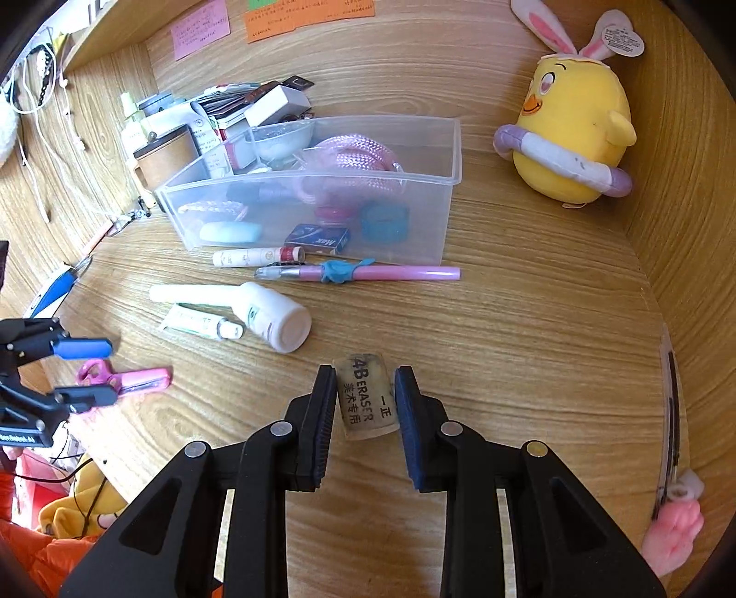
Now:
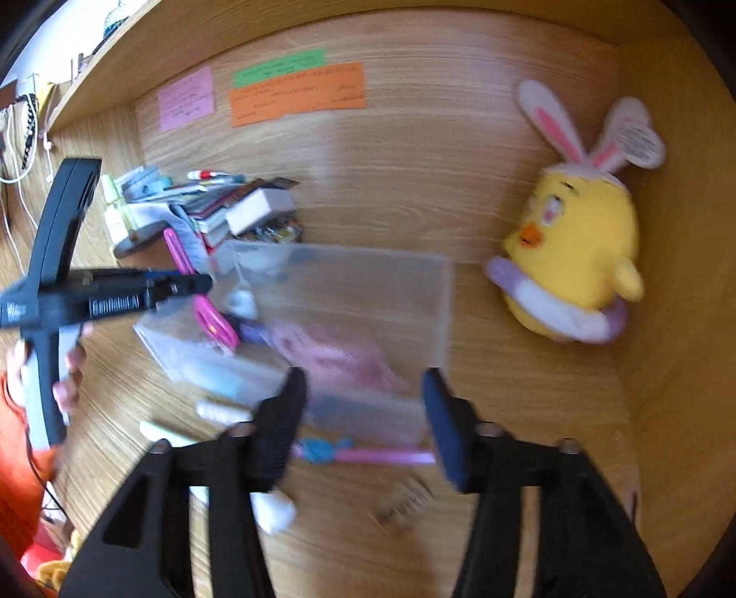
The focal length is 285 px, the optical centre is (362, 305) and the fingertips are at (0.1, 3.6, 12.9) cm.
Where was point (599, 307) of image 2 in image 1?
[601, 161]
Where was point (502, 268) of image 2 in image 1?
[508, 129]
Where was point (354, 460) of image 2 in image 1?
[374, 277]
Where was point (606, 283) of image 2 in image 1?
[604, 138]
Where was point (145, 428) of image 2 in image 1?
[155, 293]
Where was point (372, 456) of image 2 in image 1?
[392, 272]
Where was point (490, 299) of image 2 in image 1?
[502, 174]
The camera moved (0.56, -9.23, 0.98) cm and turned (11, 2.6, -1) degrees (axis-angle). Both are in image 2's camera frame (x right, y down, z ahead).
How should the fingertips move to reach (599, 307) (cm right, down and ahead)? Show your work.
Match in image 1: (601, 161)
Lens distortion: too large to triangulate
Depth ≈ 18.4 cm
Right of the camera ≈ 20.6 cm
Down from the camera ≈ 0.1 cm
Offset = (right, down, depth) − fingertips = (20.6, 0.1, 18.4) − (0.1, 3.6, 12.9) = (20.5, -3.5, 5.5) cm
If I closed now, would that point be between the fingertips? no
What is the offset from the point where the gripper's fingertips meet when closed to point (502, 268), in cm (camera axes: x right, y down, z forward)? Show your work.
Match in image 1: (508, 129)
Lens distortion: too large to triangulate
Depth ≈ 23.7 cm
Right of the camera ≈ 12.8 cm
Down from the camera ≈ -3.4 cm
Offset = (right, down, depth) − fingertips = (12.8, -3.4, 23.7) − (0.1, 3.6, 12.9) = (12.7, -7.0, 10.8) cm
If I closed now, would that point be between the fingertips? no
